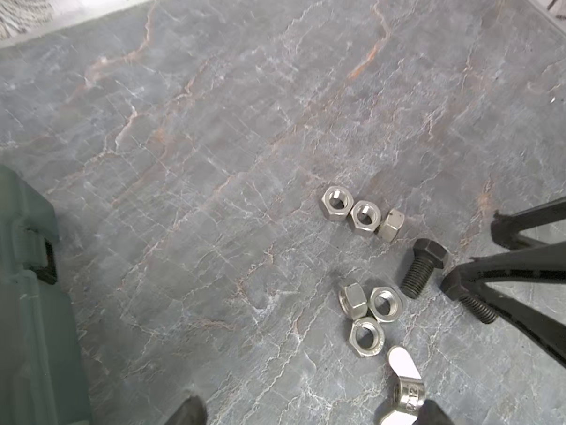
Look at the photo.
**Question:** pixel (399, 306) further from lens than pixel (234, 212)
Answer yes or no.
**Answer:** no

**Question:** Which one is less deep in the scene, pixel (428, 145) or pixel (284, 424)?
**Answer:** pixel (284, 424)

**Question:** From this vantage point, how far off is pixel (17, 8), in cm?
**Answer:** 31.1

